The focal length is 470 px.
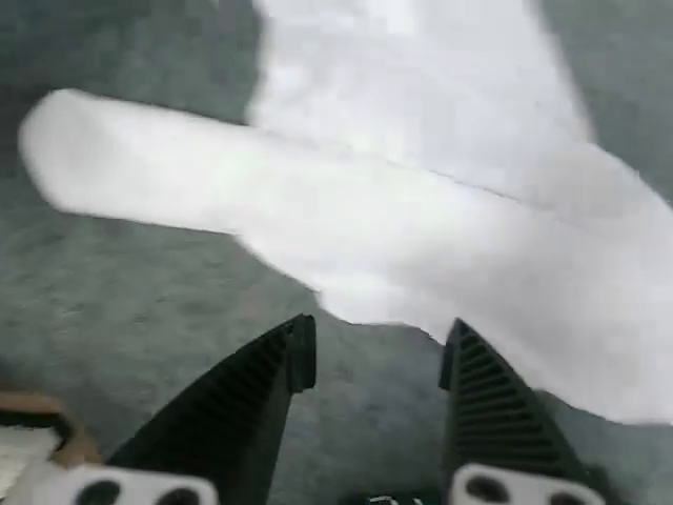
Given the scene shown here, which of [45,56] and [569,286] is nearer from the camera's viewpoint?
[45,56]

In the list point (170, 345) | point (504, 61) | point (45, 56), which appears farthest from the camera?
point (170, 345)

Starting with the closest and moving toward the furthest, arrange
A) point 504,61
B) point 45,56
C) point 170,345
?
1. point 45,56
2. point 504,61
3. point 170,345

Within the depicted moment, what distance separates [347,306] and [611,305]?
0.152m

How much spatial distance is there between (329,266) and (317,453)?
11.7cm

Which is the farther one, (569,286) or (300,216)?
(569,286)

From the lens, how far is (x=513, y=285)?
0.261 metres

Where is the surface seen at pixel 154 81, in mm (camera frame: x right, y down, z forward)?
(-84, -75, 209)

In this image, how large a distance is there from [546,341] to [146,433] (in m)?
0.243

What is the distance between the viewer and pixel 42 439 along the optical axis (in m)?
0.250

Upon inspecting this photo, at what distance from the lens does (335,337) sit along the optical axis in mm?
258

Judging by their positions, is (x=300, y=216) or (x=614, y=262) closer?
(x=300, y=216)

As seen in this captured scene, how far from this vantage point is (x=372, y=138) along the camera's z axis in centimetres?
22.7

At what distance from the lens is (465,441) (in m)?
0.086

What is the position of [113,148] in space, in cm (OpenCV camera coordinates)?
(-10.5, -4.7, 21.4)

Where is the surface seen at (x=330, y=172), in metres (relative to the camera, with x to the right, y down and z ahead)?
(-0.008, -0.039, 0.230)

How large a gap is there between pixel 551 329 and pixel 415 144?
13.4 cm

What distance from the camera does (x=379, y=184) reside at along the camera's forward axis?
234mm

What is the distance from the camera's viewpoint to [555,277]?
262 mm

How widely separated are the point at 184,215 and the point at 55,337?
9.2 centimetres

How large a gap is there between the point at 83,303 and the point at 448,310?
0.188 m

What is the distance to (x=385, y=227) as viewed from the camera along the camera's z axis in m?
0.241

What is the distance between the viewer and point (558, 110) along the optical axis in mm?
235
